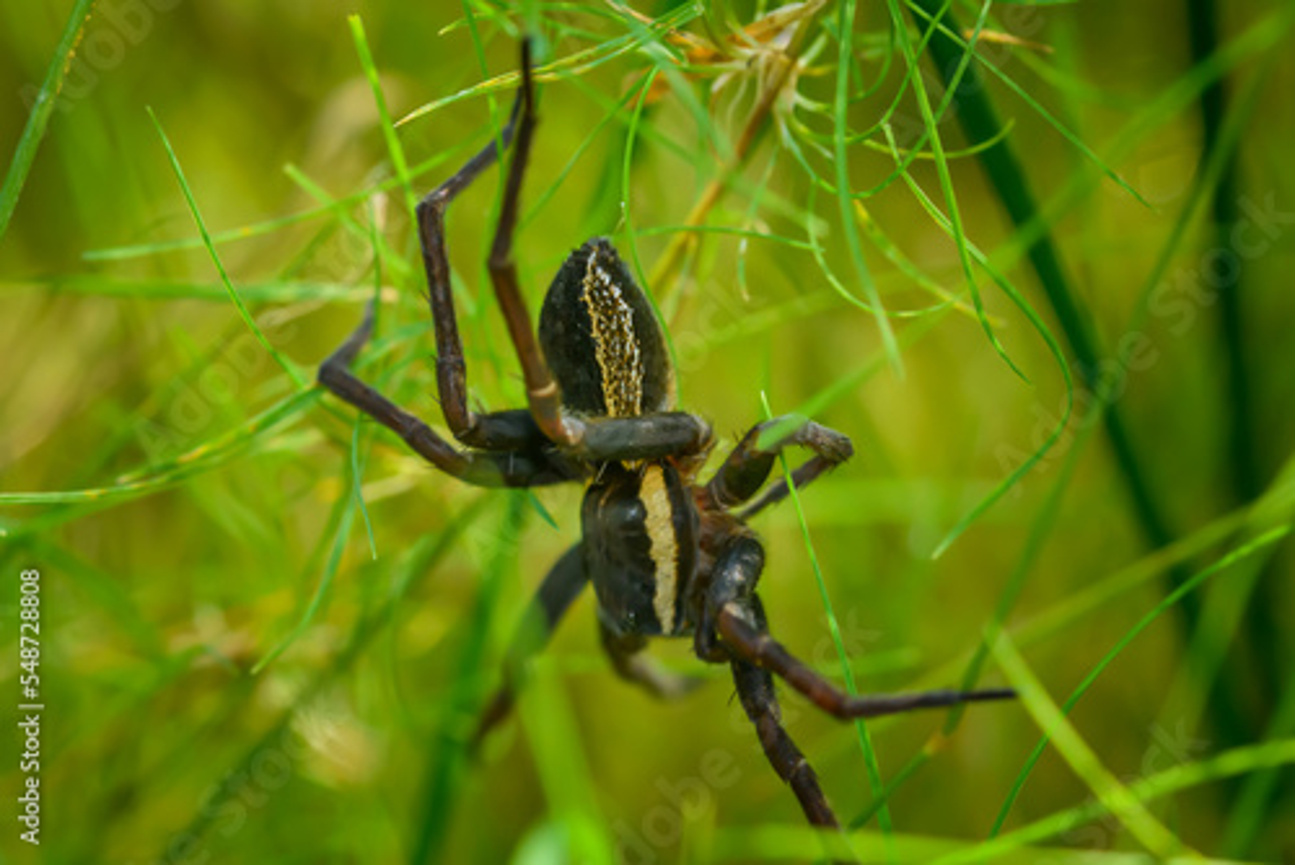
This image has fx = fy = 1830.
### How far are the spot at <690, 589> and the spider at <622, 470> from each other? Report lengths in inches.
About 0.3 inches

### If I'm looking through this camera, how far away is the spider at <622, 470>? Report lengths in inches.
About 4.5 inches

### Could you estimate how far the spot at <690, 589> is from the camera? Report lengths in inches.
About 4.5 inches

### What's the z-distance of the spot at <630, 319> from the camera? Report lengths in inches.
About 4.3 inches

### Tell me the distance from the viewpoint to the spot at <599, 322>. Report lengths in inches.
About 4.3 inches

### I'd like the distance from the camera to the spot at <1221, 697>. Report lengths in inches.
About 5.4 inches

